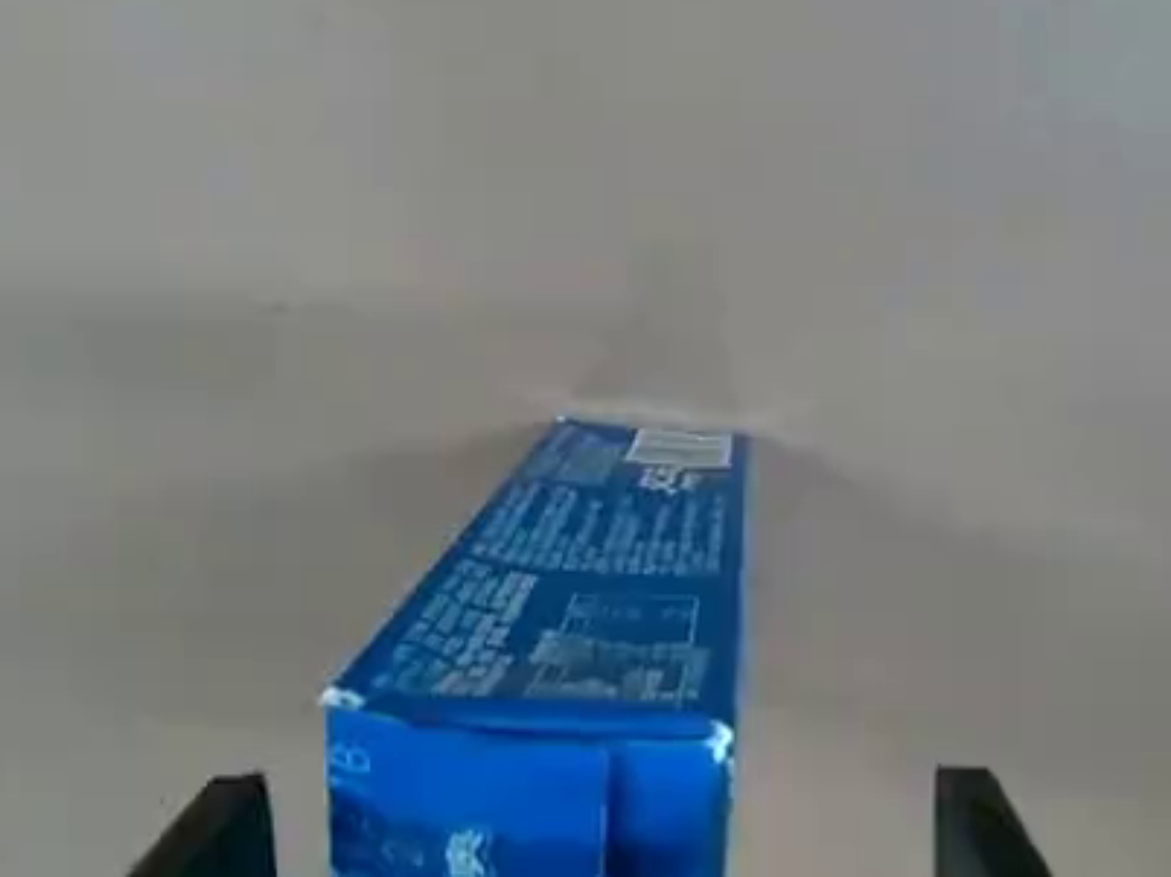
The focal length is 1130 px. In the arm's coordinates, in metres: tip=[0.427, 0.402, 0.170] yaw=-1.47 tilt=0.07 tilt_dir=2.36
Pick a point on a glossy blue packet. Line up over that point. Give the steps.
Glossy blue packet: pixel (528, 872)
Spot straight below the gripper: (615, 779)
Error right in the picture ≈ -0.010 m
Error up in the picture ≈ -0.005 m
Picture right, in the arm's axes = (cos(yaw), sin(yaw)) = (cos(-1.47), sin(-1.47)) = (0.101, -0.995)
Picture up, in the arm's axes = (-sin(yaw), cos(yaw)) = (0.995, 0.101)
Move = error right * picture right + error up * picture up = -0.010 * (0.101, -0.995) + (-0.005) * (0.995, 0.101) = (-0.006, 0.009) m
Target = tip + move = (0.427, 0.402) + (-0.006, 0.009) = (0.421, 0.411) m
Distance to move = sqrt((-0.006)^2 + 0.009^2) = 0.011 m
Lined up before the move (within 0.02 m)? 0.011 < 0.02, so yes
